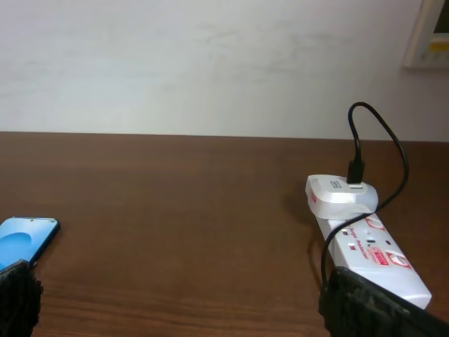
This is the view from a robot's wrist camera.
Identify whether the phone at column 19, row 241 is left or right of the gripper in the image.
left
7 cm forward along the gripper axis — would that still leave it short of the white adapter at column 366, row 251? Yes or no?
yes
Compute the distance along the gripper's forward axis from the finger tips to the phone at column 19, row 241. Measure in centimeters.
20.9 cm
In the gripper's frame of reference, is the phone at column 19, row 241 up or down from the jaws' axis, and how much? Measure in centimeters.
down: 15.2 cm
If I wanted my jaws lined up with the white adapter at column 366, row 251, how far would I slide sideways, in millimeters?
right: 183 mm
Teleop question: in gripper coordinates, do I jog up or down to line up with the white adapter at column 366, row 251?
down
